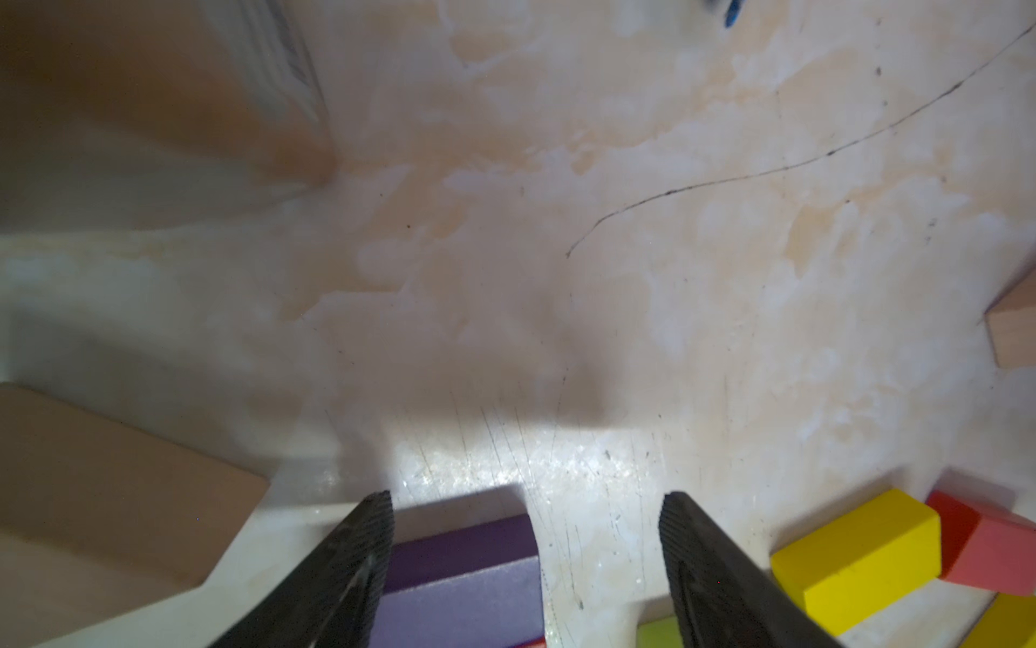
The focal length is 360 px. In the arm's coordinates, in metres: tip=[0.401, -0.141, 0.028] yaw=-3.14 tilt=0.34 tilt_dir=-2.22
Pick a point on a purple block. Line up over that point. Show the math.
Purple block: pixel (462, 597)
Spot straight below the gripper: (509, 477)
Error right in the picture ≈ -0.016 m
Error up in the picture ≈ -0.023 m
Picture right, in the arm's axes = (cos(yaw), sin(yaw)) = (cos(-3.14), sin(-3.14)) = (-1.000, -0.002)
Picture up, in the arm's axes = (-sin(yaw), cos(yaw)) = (0.002, -1.000)
Move = error right × picture right + error up × picture up = -0.016 × (-1.000, -0.002) + (-0.023) × (0.002, -1.000) = (0.016, 0.023) m
Target = tip + move = (0.401, -0.141) + (0.016, 0.023) = (0.417, -0.118) m
Length of the move = √(0.016² + 0.023²) = 0.028 m
Lined up already (within 0.02 m)? 0.028 ≥ 0.02, so no
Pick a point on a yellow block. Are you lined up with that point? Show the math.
Yellow block: pixel (872, 557)
Spot straight below the gripper: (509, 477)
Error right in the picture ≈ 0.131 m
Error up in the picture ≈ -0.039 m
Picture right, in the arm's axes = (cos(yaw), sin(yaw)) = (cos(-3.14), sin(-3.14)) = (-1.000, -0.002)
Picture up, in the arm's axes = (-sin(yaw), cos(yaw)) = (0.002, -1.000)
Move = error right × picture right + error up × picture up = 0.131 × (-1.000, -0.002) + (-0.039) × (0.002, -1.000) = (-0.131, 0.039) m
Target = tip + move = (0.401, -0.141) + (-0.131, 0.039) = (0.270, -0.102) m
Length of the move = √((-0.131)² + 0.039²) = 0.137 m
Lined up (within 0.02 m)? 0.137 ≥ 0.02, so no
